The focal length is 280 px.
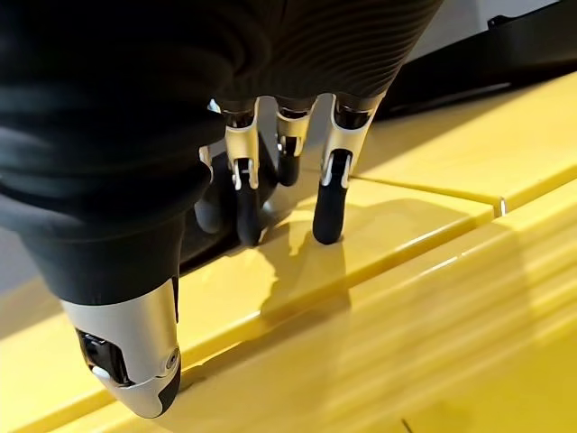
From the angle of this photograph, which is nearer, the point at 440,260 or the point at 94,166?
the point at 94,166

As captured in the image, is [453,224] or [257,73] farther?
[453,224]

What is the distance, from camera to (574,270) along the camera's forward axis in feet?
0.341

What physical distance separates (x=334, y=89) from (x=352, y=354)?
9.2 centimetres

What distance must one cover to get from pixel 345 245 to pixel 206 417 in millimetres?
88

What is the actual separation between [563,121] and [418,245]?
119 millimetres

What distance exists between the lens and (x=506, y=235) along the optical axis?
0.326 ft

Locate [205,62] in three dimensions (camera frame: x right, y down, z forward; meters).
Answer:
(-0.012, -0.029, 0.049)

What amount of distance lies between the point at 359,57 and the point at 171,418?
0.439 feet

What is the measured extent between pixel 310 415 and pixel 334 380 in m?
0.018

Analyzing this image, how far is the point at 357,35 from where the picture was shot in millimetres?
66

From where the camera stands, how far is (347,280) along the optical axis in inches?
4.32

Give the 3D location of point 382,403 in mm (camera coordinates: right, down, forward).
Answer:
(43, 68, 113)

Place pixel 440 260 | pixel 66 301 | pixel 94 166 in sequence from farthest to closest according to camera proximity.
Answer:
1. pixel 440 260
2. pixel 66 301
3. pixel 94 166

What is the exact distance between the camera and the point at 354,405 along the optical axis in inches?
4.41

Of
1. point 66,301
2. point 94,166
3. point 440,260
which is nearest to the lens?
point 94,166

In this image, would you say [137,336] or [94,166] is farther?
[137,336]

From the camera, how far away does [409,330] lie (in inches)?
4.15

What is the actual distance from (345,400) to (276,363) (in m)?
0.032

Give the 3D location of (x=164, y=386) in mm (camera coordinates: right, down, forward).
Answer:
(-34, 48, 87)

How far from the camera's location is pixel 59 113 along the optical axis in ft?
0.135

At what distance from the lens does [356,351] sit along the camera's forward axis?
0.349ft

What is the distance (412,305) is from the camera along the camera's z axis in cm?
10.3
